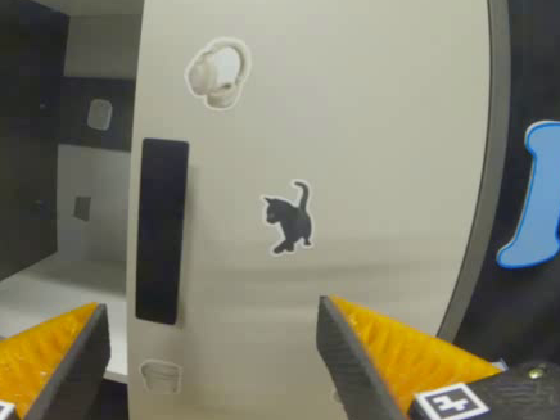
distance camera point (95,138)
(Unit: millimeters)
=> 583 millimeters
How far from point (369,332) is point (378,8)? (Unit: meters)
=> 0.231 meters
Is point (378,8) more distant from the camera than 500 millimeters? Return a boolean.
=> false
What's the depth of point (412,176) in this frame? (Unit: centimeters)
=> 27.1 centimeters
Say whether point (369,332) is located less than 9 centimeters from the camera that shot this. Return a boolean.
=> false
